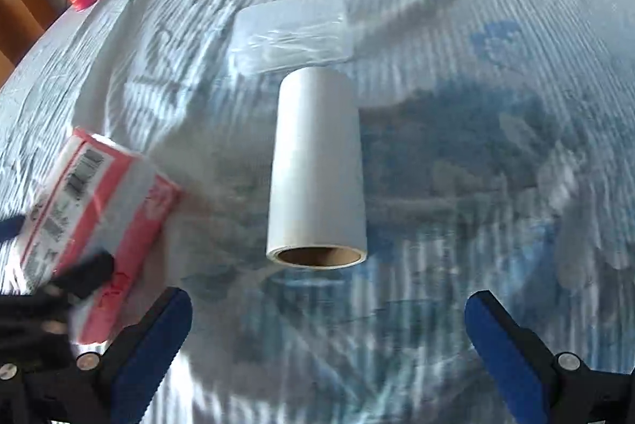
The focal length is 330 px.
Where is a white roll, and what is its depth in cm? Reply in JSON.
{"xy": [315, 193], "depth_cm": 14.1}
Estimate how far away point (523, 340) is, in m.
0.075
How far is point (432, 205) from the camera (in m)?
0.176
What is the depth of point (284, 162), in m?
0.153
